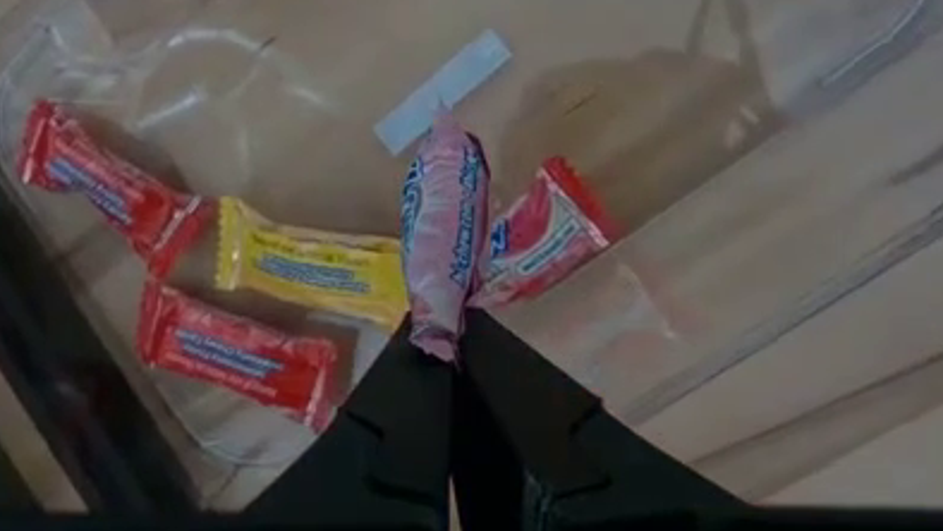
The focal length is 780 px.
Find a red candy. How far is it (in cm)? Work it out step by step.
Pixel: (199, 340)
Endpoints: (226, 386), (249, 320)
Size in pixels = sqrt((249 - 226)^2 + (386 - 320)^2) = 70 px
Physical size: about 1.9 cm
Depth = focal length * physical size / size in pixels = 780 * 1.9 / 70 = 21.2 cm
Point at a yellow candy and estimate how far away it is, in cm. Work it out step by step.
Pixel: (321, 269)
Endpoints: (302, 304), (319, 229)
Size in pixels = sqrt((319 - 302)^2 + (304 - 229)^2) = 77 px
Physical size: about 1.9 cm
Depth = focal length * physical size / size in pixels = 780 * 1.9 / 77 = 19.2 cm
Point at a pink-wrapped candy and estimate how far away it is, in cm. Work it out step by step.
Pixel: (443, 216)
Endpoints: (404, 234), (487, 237)
Size in pixels = sqrt((487 - 404)^2 + (237 - 234)^2) = 83 px
Physical size: about 1.2 cm
Depth = focal length * physical size / size in pixels = 780 * 1.2 / 83 = 11.3 cm
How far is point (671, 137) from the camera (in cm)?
18.3
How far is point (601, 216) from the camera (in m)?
0.18
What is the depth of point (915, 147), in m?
0.17
